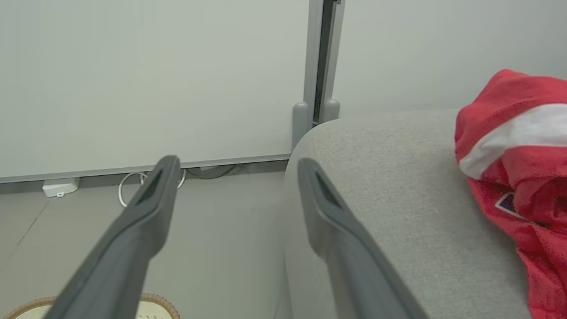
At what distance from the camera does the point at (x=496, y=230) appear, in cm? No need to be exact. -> 30
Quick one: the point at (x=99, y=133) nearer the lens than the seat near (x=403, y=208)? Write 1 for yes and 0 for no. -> 0
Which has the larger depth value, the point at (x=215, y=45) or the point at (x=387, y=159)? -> point at (x=215, y=45)
